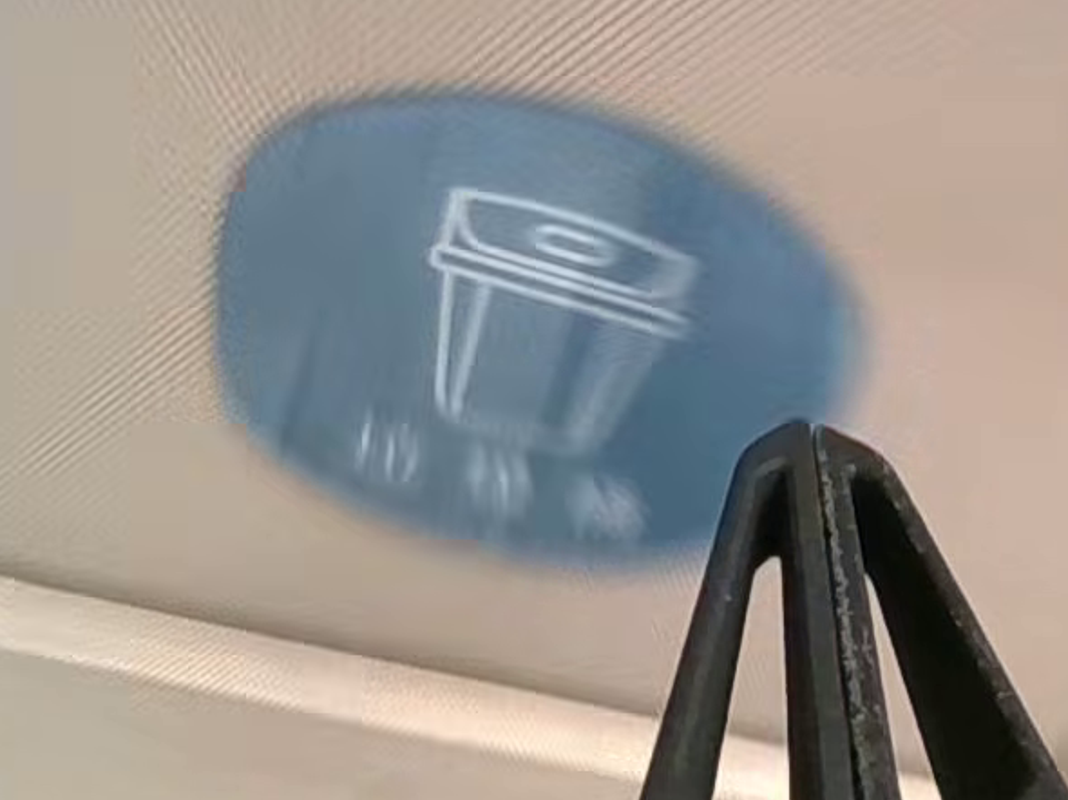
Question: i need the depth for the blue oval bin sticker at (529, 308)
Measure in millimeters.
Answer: 177 millimeters

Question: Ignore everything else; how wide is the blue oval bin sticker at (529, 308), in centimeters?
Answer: 9.5 centimeters

